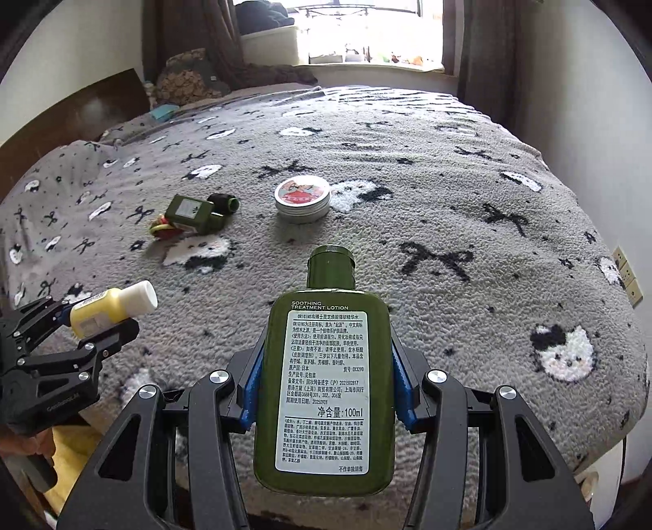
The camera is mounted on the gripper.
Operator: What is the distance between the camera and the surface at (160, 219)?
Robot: 29.0 centimetres
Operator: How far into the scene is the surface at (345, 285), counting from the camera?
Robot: 11.0 centimetres
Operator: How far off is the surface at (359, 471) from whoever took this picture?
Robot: 5.9 centimetres
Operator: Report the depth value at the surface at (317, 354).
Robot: 8.4 centimetres
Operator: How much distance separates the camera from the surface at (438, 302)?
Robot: 20.5 centimetres
